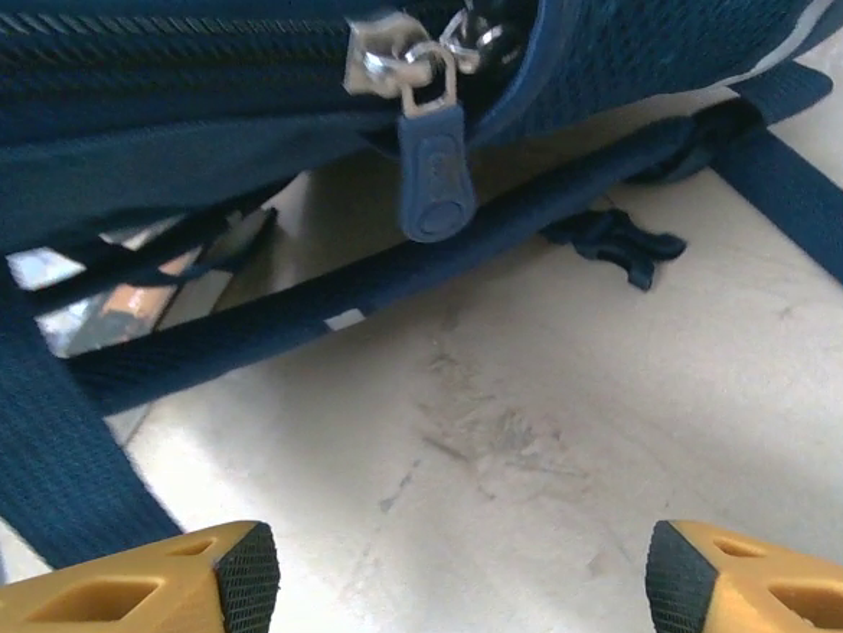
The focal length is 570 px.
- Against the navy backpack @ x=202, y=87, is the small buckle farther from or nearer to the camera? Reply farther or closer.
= farther
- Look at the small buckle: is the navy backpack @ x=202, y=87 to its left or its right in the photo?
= left
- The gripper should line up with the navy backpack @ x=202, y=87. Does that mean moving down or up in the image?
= up
